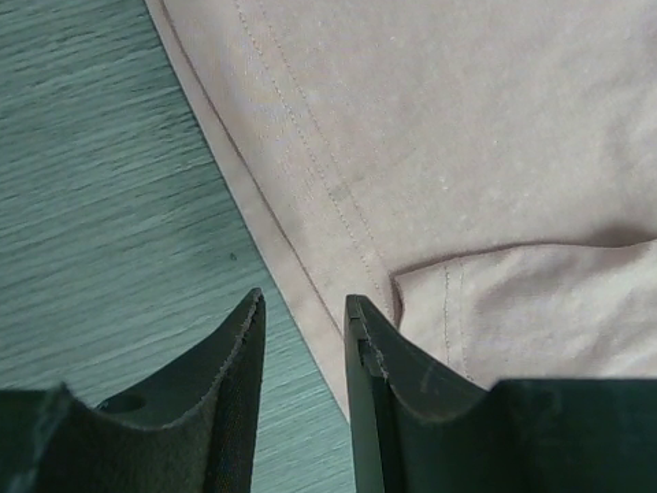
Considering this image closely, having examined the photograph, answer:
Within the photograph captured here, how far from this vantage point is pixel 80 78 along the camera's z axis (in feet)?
0.503

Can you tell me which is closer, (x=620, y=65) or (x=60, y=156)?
(x=60, y=156)

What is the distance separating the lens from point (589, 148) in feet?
0.650

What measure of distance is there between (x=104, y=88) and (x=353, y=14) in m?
0.078

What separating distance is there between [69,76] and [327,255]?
0.099 meters

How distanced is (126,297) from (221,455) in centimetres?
11.8

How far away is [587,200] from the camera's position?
0.205m

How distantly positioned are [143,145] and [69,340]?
71 millimetres

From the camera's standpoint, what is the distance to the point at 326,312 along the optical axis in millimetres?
198

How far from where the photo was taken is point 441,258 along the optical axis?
0.660 ft

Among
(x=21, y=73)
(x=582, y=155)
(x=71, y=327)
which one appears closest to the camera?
(x=21, y=73)

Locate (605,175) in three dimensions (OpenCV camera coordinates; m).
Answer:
(0.105, -0.027, 0.203)

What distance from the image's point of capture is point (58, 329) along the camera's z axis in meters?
0.176

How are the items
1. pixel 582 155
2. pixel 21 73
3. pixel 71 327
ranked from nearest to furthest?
1. pixel 21 73
2. pixel 71 327
3. pixel 582 155

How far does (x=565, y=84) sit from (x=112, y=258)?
0.166 meters

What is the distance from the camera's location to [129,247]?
0.173 m

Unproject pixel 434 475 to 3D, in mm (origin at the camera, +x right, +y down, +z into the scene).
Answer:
(11, 23, 55)

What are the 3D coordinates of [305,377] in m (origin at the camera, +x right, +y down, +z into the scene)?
(-0.009, 0.050, 0.206)

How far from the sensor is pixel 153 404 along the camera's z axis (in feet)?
0.244

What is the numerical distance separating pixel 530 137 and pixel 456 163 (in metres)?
0.029

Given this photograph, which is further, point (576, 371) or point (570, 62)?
point (576, 371)

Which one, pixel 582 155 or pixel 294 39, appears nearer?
pixel 294 39

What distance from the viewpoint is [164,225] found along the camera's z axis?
17.4 cm
